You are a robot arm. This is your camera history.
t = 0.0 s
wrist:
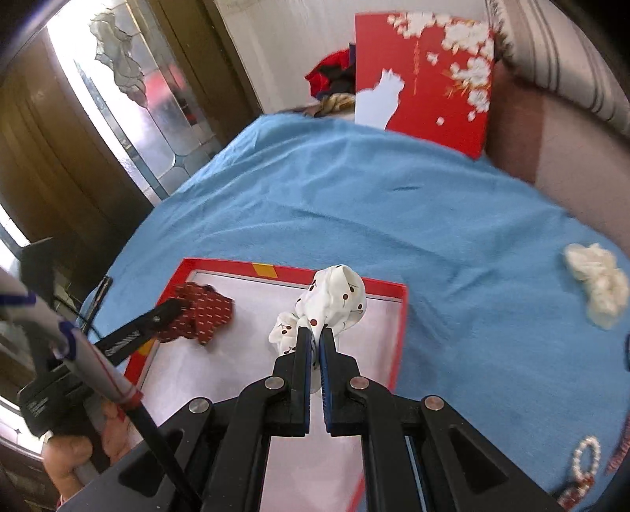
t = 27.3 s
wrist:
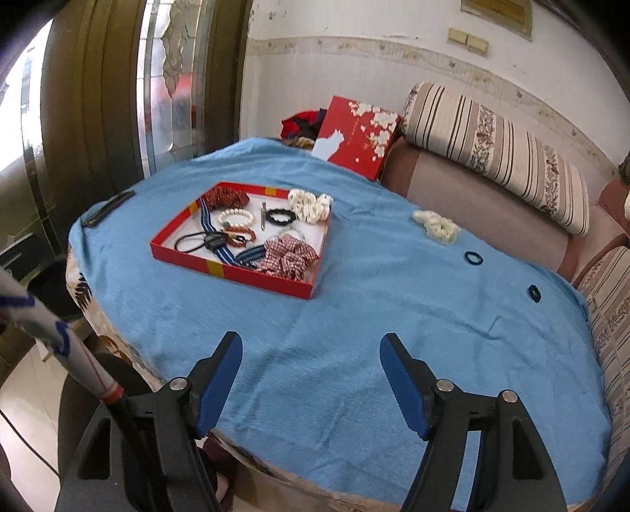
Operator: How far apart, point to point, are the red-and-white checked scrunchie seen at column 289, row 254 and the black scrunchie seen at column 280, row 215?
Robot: roughly 6.0 inches
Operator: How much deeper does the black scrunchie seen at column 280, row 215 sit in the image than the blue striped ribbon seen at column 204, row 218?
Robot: roughly 2.4 inches
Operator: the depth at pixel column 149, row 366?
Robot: roughly 10.1 inches
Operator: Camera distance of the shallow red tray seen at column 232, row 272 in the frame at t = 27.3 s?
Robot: roughly 12.3 inches
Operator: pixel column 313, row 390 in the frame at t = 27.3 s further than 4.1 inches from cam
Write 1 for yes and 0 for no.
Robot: 1
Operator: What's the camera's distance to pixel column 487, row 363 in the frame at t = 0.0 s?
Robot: roughly 6.0 inches
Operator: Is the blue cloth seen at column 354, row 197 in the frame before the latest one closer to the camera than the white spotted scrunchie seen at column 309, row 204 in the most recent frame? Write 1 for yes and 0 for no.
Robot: 1
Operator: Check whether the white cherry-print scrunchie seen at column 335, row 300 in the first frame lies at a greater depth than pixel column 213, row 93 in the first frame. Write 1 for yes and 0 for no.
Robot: 0
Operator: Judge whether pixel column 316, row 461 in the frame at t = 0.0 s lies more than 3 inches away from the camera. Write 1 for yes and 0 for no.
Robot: 1
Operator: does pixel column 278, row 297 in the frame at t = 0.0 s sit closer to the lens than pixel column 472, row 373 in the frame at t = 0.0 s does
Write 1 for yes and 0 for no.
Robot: 0
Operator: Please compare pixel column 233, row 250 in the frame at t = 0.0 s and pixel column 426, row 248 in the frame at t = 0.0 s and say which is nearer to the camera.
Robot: pixel column 426, row 248 in the frame at t = 0.0 s
